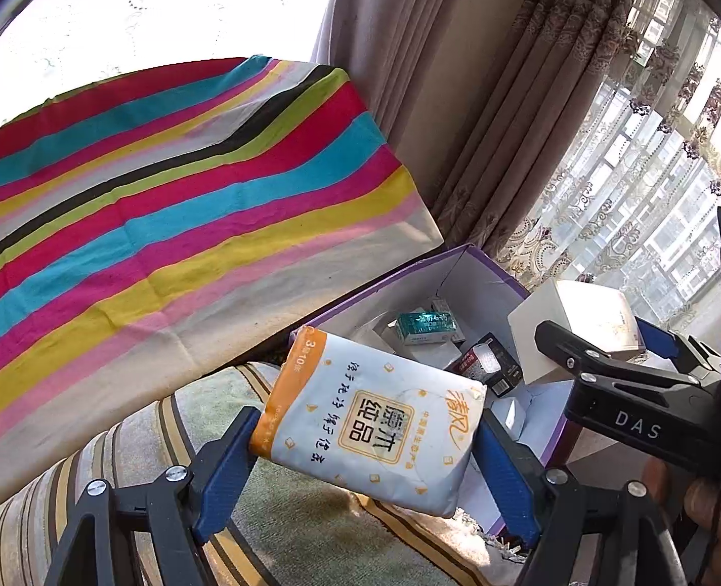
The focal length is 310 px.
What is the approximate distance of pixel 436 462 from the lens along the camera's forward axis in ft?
0.284

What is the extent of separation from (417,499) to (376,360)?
0.050m

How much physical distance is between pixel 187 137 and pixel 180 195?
21.3 cm

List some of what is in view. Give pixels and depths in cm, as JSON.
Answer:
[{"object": "dark little box", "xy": [487, 363], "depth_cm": 35.8}, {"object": "green-and-white carton", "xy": [426, 326], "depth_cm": 37.2}, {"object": "striped cushion", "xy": [133, 452], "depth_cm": 11.5}, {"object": "tissue pack", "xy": [371, 421], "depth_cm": 9.4}]

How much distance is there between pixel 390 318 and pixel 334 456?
31.1cm

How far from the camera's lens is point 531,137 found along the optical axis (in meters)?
0.727

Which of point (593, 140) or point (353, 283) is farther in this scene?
point (593, 140)

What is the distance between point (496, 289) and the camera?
419 millimetres

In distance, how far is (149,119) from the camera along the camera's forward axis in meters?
0.446

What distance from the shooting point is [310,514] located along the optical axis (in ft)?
0.345

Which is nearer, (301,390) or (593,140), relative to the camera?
(301,390)

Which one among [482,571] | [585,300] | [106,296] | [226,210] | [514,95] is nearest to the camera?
[482,571]

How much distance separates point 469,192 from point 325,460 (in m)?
1.045

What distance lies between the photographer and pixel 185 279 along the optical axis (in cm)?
26.3

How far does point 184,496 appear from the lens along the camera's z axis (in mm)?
60

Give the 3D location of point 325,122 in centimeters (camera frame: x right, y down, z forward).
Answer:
(-5.6, -27.5, 44.6)

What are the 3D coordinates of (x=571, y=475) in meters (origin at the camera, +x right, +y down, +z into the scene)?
(0.059, 0.049, 0.061)

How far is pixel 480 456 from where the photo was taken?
9.3 centimetres
